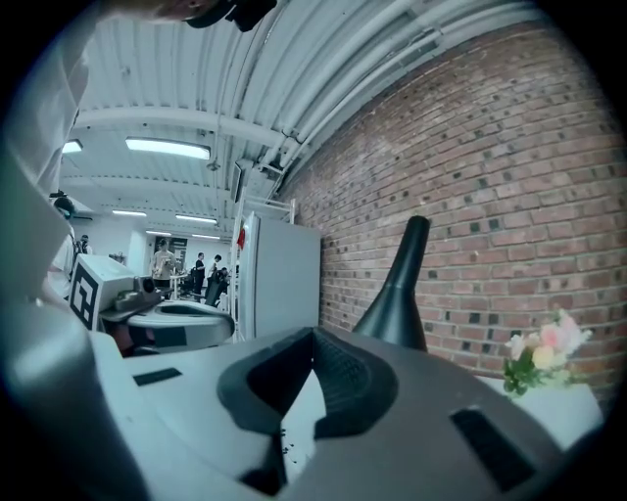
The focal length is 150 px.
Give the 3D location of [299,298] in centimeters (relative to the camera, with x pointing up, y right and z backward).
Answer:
(-35.2, -10.3, -102.5)

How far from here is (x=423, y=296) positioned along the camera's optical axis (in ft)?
1.845

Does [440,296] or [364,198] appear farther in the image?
[364,198]

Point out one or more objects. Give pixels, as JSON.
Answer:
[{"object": "lamp", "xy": [401, 293]}]

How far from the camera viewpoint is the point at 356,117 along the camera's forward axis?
1033 millimetres

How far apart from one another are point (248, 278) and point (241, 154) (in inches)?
85.67

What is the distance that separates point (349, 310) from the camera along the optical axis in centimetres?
93.8

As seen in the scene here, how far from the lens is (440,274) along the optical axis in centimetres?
51.3

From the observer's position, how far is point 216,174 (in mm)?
2384

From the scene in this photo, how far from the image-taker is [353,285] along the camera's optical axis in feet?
3.080

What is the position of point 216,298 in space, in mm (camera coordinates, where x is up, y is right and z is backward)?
(-573, -1137, -1495)

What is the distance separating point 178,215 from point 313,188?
168.66 inches

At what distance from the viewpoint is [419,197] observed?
0.615 metres

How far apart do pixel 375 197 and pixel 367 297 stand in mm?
617

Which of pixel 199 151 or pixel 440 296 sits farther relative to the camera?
pixel 199 151

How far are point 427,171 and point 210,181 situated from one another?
3.549 m

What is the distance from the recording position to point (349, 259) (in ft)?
3.256
